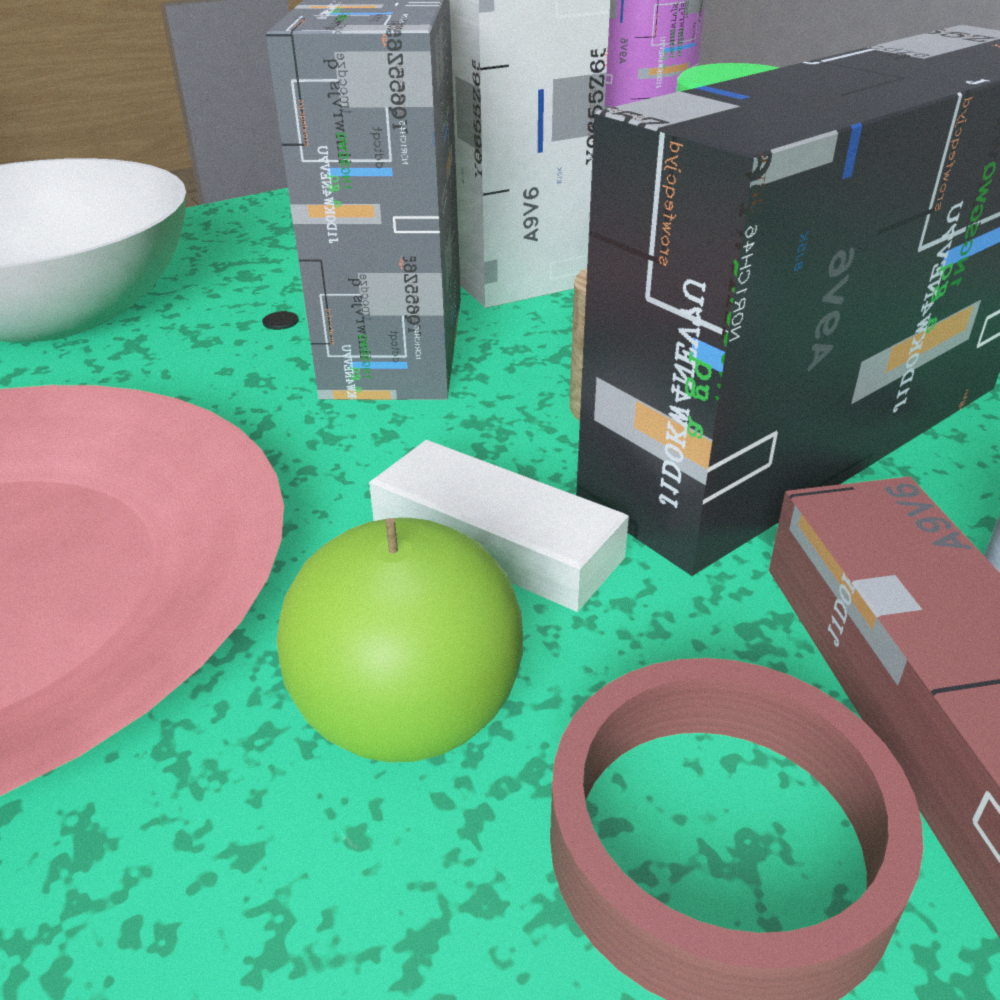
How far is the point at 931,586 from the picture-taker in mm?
281

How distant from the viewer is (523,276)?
1.724 feet

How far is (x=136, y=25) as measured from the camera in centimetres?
337.1

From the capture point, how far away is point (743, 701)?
273mm

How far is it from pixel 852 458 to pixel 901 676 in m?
0.140

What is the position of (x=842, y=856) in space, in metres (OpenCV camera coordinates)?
(0.092, 0.095, 0.251)

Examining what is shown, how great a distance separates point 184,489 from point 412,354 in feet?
0.398

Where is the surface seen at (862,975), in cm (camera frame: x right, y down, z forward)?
(8.5, 11.2, 22.1)

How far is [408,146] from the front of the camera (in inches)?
14.76

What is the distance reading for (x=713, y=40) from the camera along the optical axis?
138.18 inches

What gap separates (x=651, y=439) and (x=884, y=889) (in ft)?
0.532

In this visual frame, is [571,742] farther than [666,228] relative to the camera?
No

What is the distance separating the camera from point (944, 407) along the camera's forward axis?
419 millimetres

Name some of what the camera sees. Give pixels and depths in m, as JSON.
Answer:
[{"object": "box", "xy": [786, 283], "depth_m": 0.290}, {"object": "coin", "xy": [280, 320], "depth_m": 0.512}]

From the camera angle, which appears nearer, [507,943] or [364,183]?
[507,943]

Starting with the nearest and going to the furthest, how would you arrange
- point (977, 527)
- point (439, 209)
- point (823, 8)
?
point (977, 527)
point (439, 209)
point (823, 8)

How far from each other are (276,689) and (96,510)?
0.416ft

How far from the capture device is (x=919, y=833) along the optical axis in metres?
0.229
